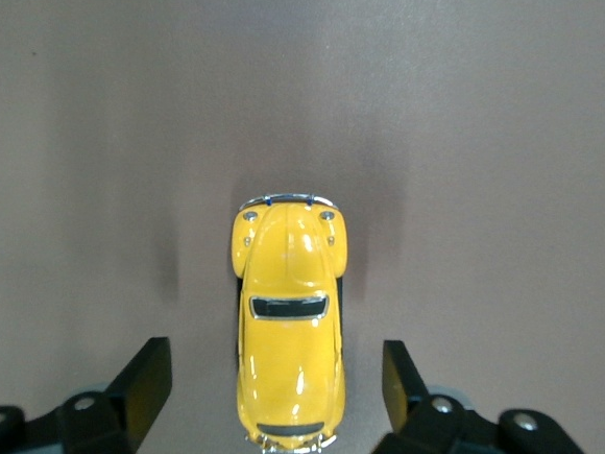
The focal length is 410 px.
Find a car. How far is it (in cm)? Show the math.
Position in the image: (289, 308)
Opposite edges: (239, 323), (341, 323)
Apparent size = 341 - 239 = 102 px
Real size ≈ 3.9 cm
Distance from the camera = focal length * real size / apparent size = 410 * 3.9 / 102 = 15.7 cm
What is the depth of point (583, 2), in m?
0.177
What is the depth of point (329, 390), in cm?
15.4
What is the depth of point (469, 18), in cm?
17.6
